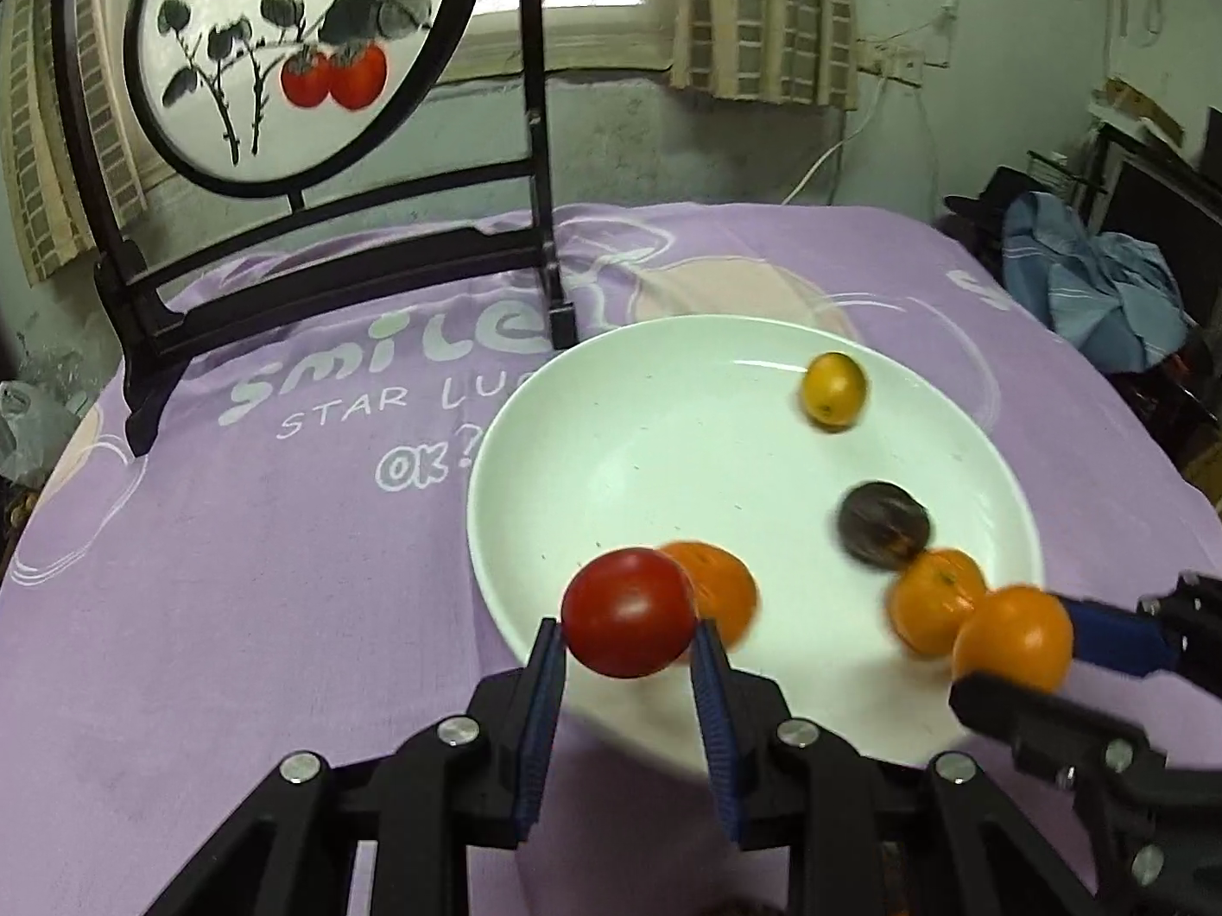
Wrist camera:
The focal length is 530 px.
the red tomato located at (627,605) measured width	0.03 m.
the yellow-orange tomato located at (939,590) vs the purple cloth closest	The yellow-orange tomato.
